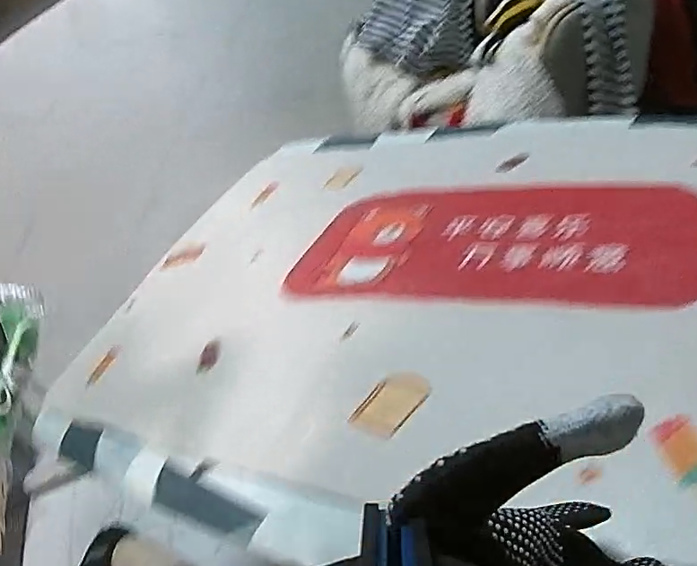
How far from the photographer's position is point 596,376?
30.2cm

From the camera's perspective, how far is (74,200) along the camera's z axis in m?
1.201

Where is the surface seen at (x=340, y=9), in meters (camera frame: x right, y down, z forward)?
(-0.028, -0.648, 1.188)

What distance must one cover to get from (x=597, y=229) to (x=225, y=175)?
102.7 centimetres

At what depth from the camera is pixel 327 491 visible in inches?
12.37

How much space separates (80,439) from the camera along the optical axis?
47.8 centimetres

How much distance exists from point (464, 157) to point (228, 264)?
296 mm

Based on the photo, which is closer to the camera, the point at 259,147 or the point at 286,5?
the point at 286,5

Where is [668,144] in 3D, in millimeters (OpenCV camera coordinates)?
(326, -159, 497)

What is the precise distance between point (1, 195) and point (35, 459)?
76.0cm

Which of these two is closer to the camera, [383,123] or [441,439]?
[441,439]

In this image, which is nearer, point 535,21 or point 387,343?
point 387,343

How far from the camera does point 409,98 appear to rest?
1.021 metres

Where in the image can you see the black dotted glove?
[522, 528]

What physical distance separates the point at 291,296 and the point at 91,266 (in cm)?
97.4

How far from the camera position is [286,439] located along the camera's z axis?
36.3 cm

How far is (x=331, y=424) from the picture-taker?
35.9cm

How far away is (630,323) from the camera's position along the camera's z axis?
325mm
